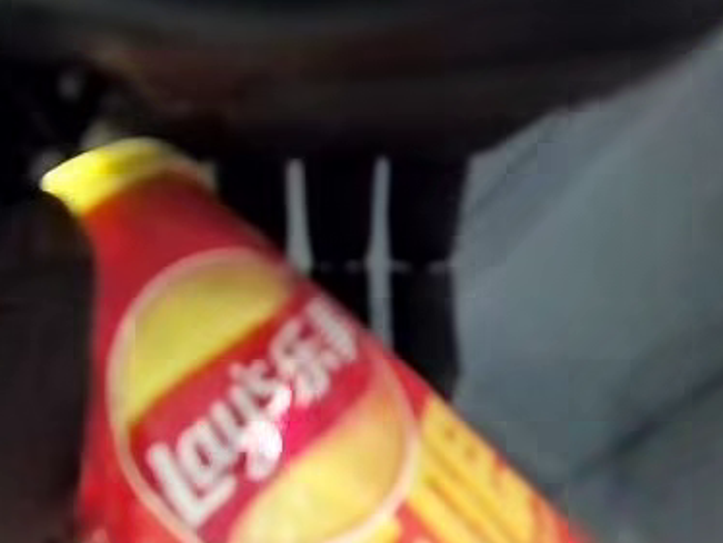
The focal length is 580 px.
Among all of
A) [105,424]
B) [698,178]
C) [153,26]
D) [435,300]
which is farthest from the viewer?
[698,178]

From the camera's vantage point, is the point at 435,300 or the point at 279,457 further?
the point at 435,300

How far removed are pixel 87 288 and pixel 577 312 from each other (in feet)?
1.365

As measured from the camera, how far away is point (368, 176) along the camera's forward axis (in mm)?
111

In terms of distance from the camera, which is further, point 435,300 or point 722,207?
point 722,207

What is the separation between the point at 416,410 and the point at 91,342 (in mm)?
46

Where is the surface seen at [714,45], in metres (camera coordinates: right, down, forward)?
(0.206, -0.133, 0.362)

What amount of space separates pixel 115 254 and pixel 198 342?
0.017 m

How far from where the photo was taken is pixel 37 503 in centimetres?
6.7

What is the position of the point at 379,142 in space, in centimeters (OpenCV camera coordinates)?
(0.2, -1.7, 7.6)

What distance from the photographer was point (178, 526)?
71 millimetres

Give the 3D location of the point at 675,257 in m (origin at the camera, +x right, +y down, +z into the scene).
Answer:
(0.208, -0.008, 0.406)

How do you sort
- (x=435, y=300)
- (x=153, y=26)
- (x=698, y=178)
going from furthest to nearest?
(x=698, y=178), (x=435, y=300), (x=153, y=26)

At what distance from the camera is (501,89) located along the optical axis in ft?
0.205

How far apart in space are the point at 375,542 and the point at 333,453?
1.2 centimetres

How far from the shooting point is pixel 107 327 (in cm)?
7.5

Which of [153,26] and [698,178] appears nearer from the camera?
[153,26]

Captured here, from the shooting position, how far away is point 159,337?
0.249ft

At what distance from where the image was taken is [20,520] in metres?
0.065

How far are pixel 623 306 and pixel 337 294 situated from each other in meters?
0.362

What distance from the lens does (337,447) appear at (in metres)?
0.078

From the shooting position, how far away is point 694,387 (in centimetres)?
42.9
